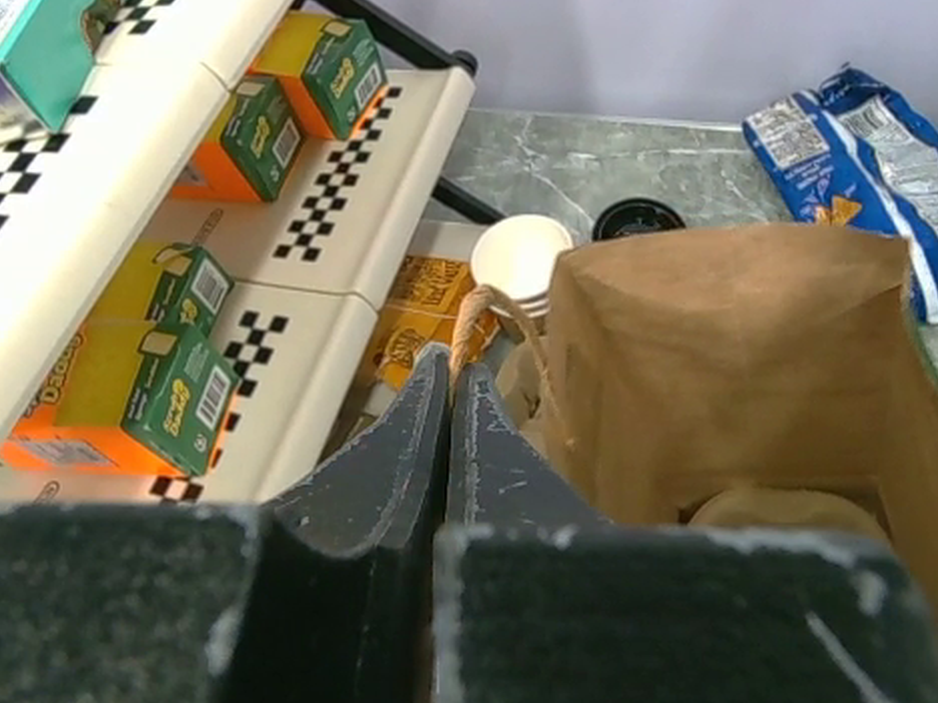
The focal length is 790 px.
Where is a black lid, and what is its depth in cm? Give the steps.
Location: (634, 217)
Edges: (596, 222), (675, 210)
Apparent size = sqrt((675 - 596)^2 + (222 - 210)^2) = 80 px
True size: about 7.6 cm
Depth = focal length * true size / apparent size = 790 * 7.6 / 80 = 75.0 cm
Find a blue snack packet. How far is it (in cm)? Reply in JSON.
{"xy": [850, 157], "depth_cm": 72.9}
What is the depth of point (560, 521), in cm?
7.8
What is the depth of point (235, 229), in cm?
59.6
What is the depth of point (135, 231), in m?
0.335
